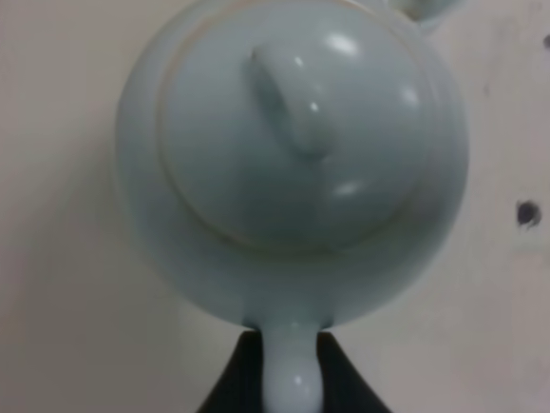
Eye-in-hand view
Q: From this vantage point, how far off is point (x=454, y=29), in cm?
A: 26.5 cm
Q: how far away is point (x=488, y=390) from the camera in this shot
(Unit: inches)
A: 8.8 in
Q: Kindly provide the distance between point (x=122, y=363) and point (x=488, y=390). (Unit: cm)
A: 15.1 cm
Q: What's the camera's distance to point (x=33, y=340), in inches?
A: 10.4 in
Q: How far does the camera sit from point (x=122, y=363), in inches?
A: 10.0 in
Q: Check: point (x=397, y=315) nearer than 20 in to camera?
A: yes
